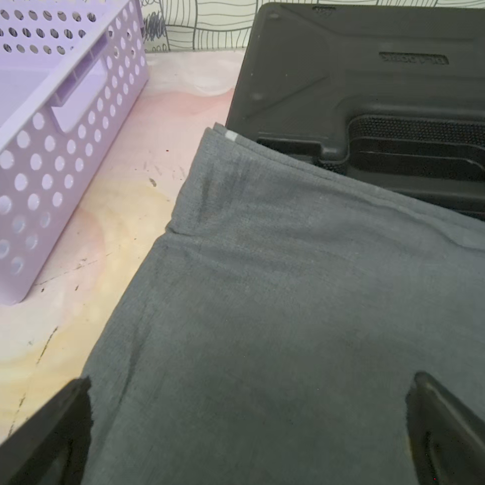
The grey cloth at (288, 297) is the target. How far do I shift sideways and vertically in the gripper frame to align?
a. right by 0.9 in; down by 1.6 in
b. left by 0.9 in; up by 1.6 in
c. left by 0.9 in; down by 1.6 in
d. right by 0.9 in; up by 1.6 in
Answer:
a
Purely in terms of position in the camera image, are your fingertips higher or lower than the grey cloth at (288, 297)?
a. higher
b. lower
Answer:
b
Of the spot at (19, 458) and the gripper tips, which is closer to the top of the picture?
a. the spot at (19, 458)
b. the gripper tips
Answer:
b
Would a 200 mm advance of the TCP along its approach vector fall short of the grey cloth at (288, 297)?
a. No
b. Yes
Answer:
a
